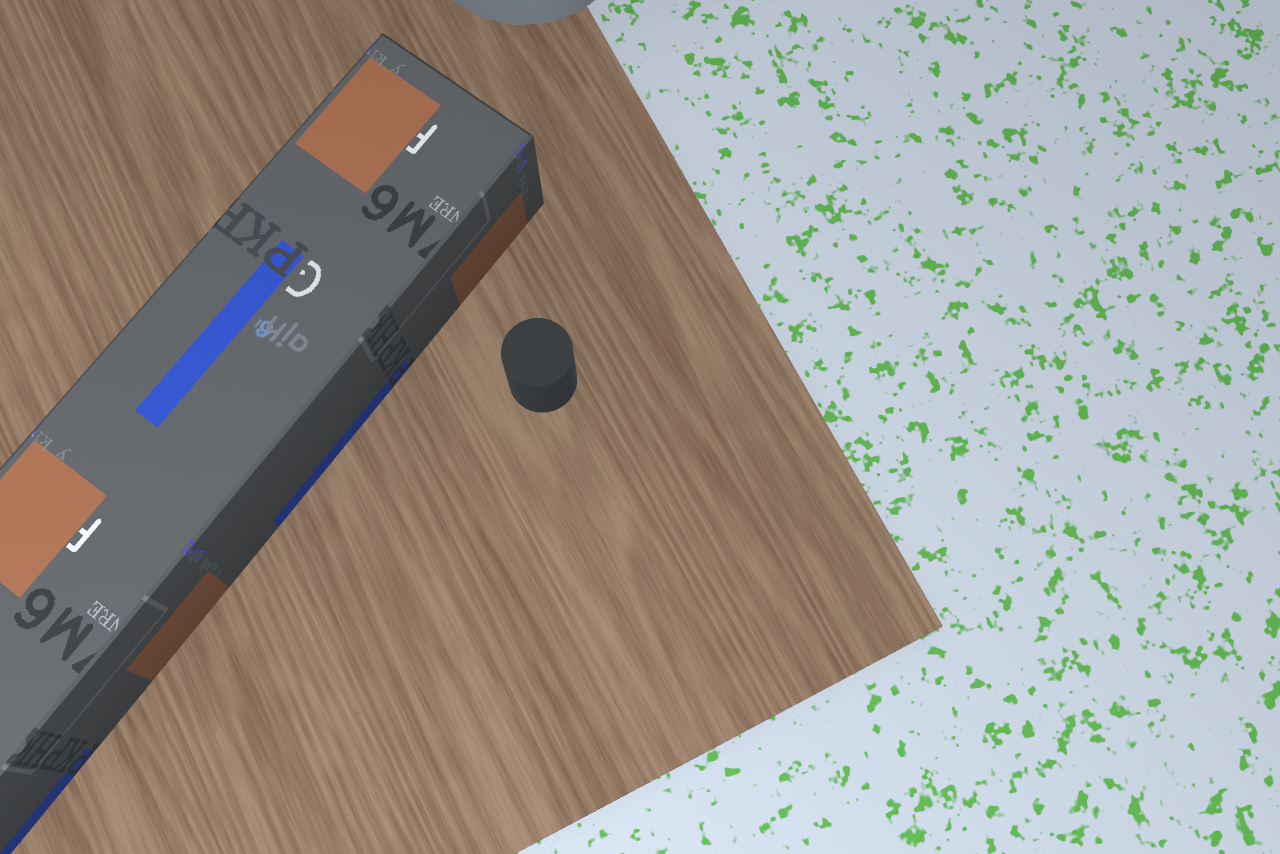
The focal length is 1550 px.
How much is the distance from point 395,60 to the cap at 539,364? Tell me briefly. Close to 0.078 m.
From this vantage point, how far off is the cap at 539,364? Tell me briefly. Approximately 0.356 m.
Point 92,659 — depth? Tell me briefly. It's roughly 0.321 m from the lens.
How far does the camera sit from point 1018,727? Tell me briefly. Its depth is about 0.356 m.
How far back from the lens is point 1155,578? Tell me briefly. 0.366 m, roughly.
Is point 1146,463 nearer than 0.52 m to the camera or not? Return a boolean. True
